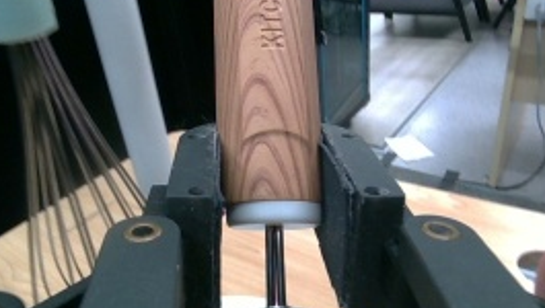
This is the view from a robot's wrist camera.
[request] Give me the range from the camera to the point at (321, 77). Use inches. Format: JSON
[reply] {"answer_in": 70}
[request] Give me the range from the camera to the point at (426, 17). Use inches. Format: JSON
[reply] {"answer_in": 146}
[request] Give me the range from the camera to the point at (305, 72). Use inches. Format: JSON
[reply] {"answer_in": 4}
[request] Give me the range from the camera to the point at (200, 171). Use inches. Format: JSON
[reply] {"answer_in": 3}
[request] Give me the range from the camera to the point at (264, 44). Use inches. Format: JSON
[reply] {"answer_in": 4}
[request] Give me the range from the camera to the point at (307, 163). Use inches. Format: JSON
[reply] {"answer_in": 4}
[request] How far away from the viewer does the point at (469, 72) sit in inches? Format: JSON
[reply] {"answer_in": 102}
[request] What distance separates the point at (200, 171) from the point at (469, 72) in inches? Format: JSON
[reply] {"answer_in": 110}
